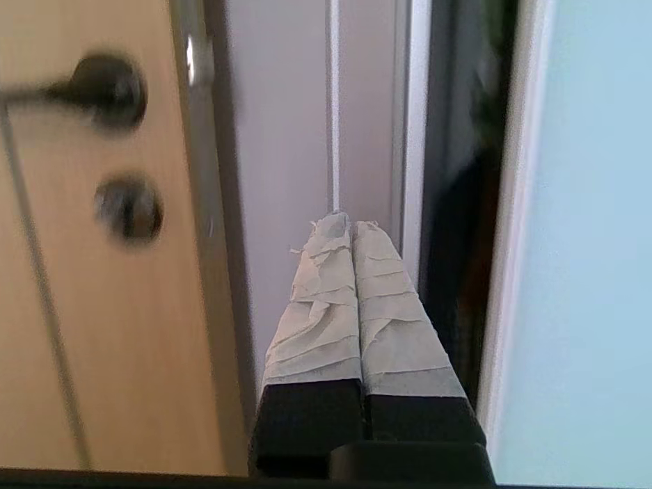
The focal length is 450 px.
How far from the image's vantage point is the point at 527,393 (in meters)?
0.46

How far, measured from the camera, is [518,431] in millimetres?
469

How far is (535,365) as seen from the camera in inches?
17.61

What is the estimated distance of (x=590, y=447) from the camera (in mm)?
449

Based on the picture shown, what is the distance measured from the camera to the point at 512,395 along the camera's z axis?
462 mm

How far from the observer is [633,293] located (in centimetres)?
41.6

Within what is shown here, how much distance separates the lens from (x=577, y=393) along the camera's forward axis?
17.36 inches
